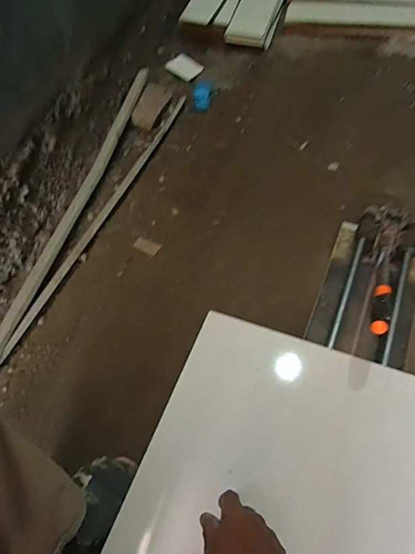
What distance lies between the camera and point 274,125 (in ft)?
4.339

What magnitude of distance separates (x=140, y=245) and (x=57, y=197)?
0.260 m

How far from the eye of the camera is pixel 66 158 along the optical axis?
3.474ft

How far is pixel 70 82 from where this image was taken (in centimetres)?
96.7

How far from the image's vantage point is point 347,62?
58.88 inches

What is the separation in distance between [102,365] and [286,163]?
80.7 centimetres

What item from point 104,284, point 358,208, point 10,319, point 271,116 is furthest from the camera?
point 271,116

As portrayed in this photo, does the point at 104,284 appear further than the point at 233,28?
No

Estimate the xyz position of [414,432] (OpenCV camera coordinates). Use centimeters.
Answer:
(32.5, 24.3, 61.3)

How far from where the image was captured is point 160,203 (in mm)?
1127

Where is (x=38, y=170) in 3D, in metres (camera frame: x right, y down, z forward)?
(-0.410, -0.259, 0.949)

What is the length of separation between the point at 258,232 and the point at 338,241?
7.88 inches

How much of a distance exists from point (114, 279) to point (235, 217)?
363mm

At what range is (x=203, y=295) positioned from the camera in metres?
0.910

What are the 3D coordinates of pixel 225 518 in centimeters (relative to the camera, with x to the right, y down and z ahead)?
(2.0, 27.6, 44.4)

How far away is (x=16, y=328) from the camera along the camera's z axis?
2.800 ft

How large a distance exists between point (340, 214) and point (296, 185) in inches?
6.52

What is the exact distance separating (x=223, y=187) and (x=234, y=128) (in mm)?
308

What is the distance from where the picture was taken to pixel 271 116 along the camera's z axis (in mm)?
1345

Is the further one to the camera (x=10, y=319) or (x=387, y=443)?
(x=10, y=319)

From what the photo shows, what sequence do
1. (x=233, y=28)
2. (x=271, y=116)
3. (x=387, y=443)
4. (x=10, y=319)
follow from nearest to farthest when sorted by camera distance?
1. (x=387, y=443)
2. (x=10, y=319)
3. (x=271, y=116)
4. (x=233, y=28)

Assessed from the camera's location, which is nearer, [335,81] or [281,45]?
[335,81]

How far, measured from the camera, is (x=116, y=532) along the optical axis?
568mm
